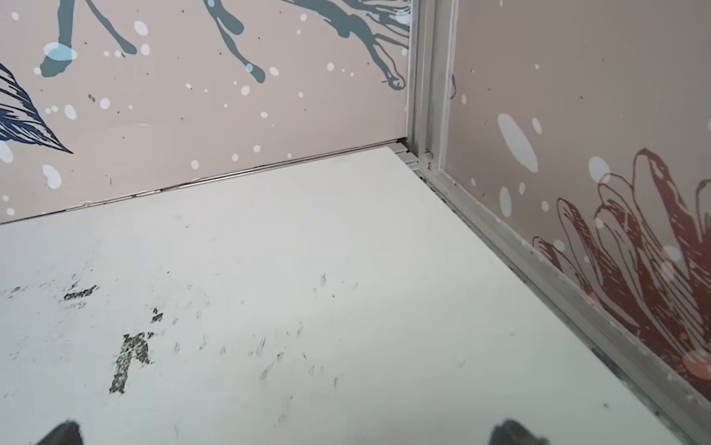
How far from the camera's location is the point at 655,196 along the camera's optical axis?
30.3 centimetres

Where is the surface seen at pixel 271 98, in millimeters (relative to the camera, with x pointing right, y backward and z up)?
(-102, -478, 139)

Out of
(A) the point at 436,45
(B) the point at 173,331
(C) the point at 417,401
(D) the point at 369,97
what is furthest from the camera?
(D) the point at 369,97

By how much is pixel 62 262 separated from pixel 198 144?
0.648 ft

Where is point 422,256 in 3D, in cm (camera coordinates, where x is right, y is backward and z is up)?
(5.1, -35.0, -2.5)

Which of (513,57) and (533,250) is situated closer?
(513,57)

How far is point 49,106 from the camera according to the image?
0.397 metres

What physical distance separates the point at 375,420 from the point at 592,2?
296 millimetres

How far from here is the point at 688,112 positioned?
0.271 meters

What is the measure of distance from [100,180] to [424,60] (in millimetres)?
407

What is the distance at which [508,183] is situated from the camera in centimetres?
44.1

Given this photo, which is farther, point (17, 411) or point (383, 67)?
point (383, 67)

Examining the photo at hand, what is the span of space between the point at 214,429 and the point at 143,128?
13.57 inches

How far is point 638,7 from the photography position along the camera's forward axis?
0.280 meters

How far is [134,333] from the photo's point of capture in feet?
0.917

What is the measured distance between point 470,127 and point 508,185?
80 mm

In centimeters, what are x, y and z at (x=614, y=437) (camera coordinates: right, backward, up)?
(12.7, -23.6, -10.1)

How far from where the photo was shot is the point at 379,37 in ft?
1.592

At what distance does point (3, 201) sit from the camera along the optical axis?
1.374 ft

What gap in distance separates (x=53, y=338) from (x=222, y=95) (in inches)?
11.56

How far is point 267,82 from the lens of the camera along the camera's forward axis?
467mm

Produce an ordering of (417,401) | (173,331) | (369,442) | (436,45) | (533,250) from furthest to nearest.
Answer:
(436,45), (533,250), (173,331), (417,401), (369,442)

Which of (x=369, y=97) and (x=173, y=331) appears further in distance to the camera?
(x=369, y=97)
